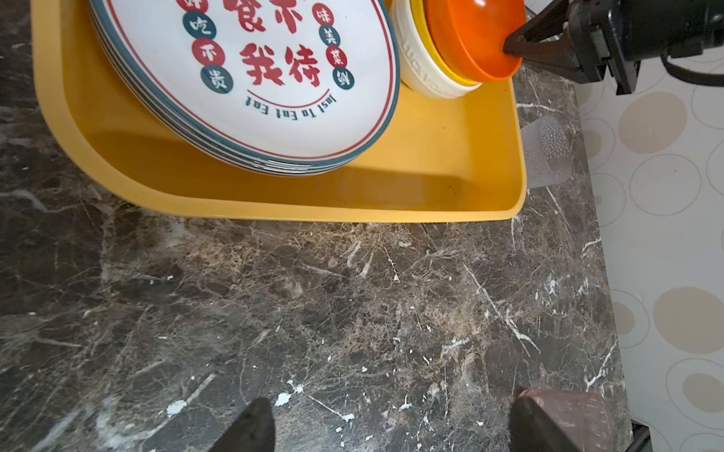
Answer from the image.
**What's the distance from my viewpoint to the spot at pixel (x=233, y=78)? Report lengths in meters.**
Roughly 0.225 m.

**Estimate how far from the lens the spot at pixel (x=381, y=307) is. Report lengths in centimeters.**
About 29.5 cm.

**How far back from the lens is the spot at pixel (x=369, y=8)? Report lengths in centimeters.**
Estimated at 28.3 cm.

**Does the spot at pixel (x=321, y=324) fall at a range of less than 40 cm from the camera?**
yes

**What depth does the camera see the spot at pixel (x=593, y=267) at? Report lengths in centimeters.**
Roughly 55.1 cm from the viewpoint.

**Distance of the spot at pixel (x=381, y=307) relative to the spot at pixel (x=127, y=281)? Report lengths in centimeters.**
~17.9 cm

